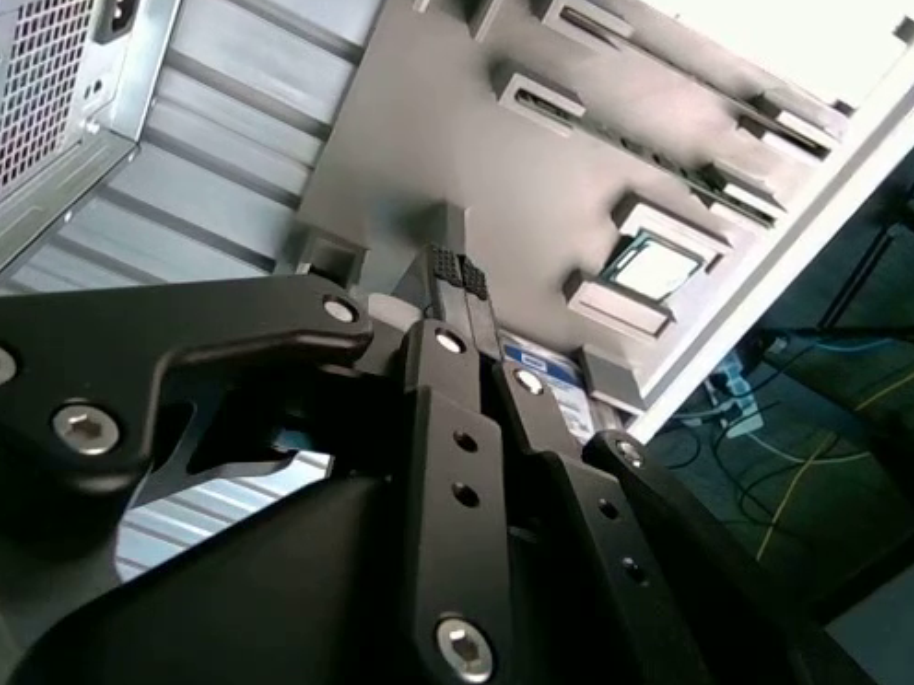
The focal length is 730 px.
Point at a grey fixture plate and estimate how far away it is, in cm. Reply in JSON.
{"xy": [422, 139], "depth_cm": 34.7}
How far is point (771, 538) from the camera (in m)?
1.659
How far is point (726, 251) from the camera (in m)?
0.358
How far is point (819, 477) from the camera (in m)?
1.553
